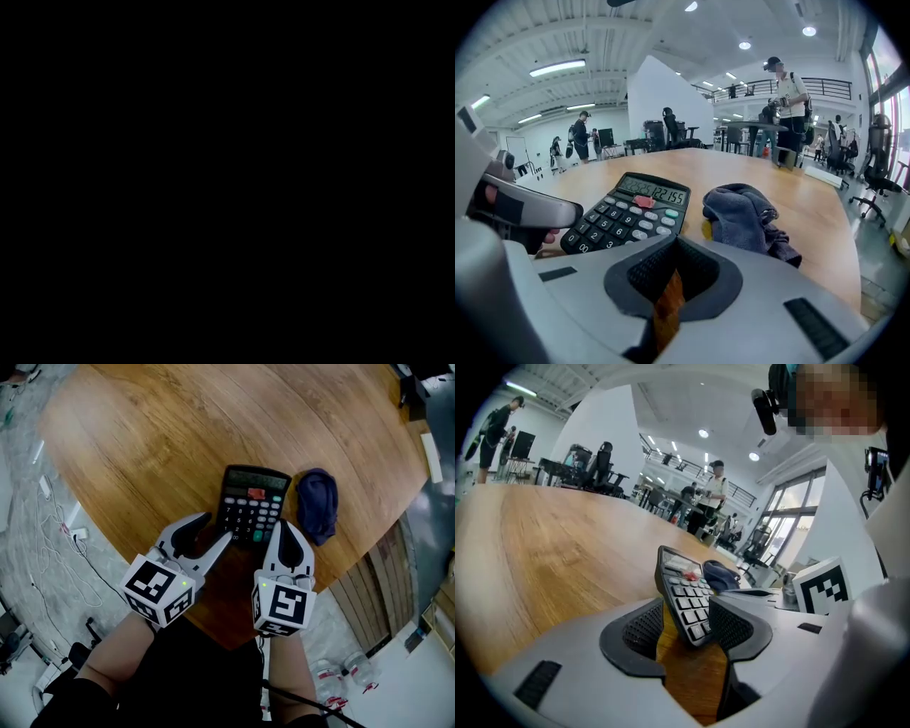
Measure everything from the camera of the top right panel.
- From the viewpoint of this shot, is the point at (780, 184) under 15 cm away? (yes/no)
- no
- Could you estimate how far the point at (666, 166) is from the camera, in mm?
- 468 mm
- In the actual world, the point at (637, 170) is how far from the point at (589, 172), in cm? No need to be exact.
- 24 cm
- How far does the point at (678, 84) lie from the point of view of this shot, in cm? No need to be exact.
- 326 cm
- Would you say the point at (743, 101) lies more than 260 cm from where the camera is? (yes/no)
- yes
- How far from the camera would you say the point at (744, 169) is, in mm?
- 419 mm
